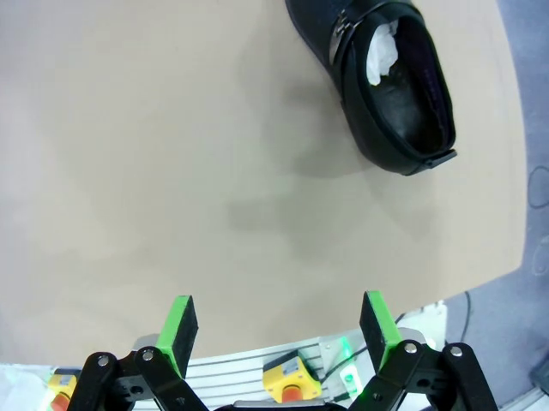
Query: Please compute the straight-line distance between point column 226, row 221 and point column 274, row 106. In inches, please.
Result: approx 4.7 inches
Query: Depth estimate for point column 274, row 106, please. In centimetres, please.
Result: 27.3 centimetres or so.
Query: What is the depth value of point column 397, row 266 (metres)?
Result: 0.322 metres or so.
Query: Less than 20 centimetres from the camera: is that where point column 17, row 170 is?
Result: no
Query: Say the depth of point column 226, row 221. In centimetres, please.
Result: I'd estimate 30.0 centimetres.
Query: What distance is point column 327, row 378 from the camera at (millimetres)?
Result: 502 millimetres, roughly.
